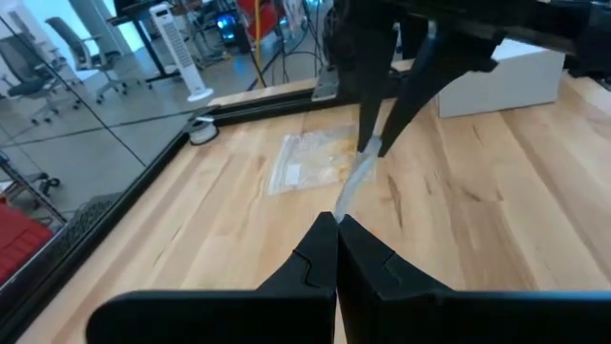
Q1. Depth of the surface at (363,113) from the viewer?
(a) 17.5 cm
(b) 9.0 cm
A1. a

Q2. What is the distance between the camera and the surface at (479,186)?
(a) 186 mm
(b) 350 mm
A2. b

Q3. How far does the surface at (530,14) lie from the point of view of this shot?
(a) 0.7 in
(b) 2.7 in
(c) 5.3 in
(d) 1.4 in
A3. c

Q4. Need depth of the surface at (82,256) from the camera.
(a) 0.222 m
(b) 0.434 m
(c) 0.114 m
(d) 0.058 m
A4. b

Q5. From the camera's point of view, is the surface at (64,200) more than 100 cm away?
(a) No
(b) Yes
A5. b

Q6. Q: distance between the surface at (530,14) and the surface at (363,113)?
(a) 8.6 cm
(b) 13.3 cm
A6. a

